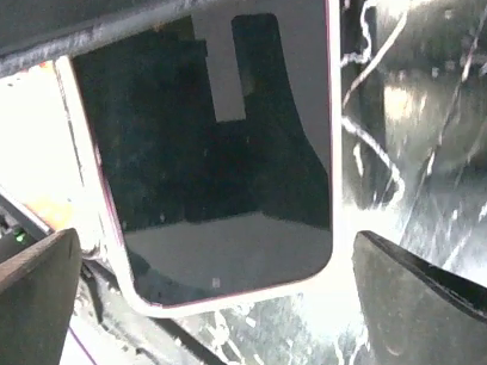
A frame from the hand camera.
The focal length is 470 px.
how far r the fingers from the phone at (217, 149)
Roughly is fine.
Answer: About 0.03m from the phone at (217, 149).
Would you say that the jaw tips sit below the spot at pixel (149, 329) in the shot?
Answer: No.
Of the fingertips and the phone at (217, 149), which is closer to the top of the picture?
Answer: The phone at (217, 149) is nearer the top of the picture than the fingertips.
